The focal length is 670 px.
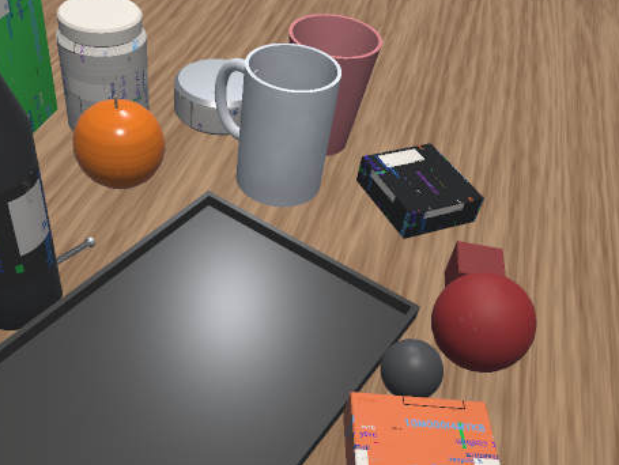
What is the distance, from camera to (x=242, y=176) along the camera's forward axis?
0.561 metres

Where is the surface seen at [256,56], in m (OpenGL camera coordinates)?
(-0.042, 0.136, -0.533)

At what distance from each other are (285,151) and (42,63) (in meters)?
0.234

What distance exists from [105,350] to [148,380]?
3.8cm

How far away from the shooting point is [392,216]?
560 mm

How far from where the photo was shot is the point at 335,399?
0.422 meters

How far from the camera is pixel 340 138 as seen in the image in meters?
0.616

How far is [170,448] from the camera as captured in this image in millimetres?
379

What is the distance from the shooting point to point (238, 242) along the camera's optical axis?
518mm

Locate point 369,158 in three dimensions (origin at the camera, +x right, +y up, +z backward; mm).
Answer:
(50, 62, -584)

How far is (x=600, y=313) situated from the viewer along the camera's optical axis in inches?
20.48

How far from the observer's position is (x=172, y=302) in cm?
46.3
